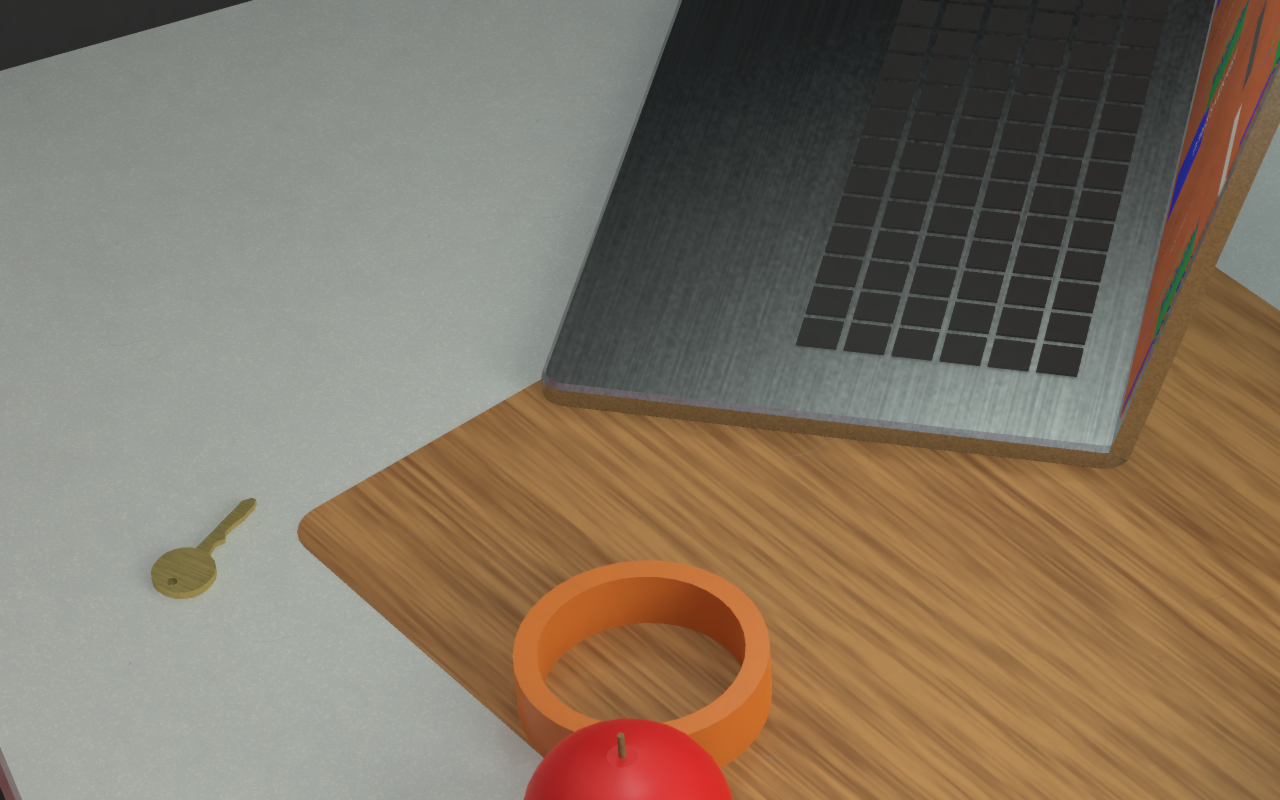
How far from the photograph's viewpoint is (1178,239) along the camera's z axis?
1.808 m

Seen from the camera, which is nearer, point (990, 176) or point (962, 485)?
point (962, 485)

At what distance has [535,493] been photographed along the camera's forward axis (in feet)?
5.964

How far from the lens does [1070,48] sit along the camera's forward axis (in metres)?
1.986

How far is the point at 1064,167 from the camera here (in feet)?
6.319

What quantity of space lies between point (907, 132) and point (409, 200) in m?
0.207

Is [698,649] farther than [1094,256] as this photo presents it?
No

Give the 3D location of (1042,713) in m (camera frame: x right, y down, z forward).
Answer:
(0.146, 0.114, 1.716)

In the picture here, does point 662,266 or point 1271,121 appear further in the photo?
point 662,266

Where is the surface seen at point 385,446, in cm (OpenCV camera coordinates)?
(-9.9, 1.8, 184.3)

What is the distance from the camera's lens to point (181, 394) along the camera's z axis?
6.142 feet

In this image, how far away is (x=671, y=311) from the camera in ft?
6.150

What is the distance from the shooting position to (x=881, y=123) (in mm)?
1954

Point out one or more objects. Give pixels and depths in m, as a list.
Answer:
- key (196, 562): 1.795 m

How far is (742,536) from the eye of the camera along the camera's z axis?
1.794 m

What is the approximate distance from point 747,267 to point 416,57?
0.214 meters

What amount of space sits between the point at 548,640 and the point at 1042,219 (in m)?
0.302

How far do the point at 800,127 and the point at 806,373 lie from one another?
153 millimetres
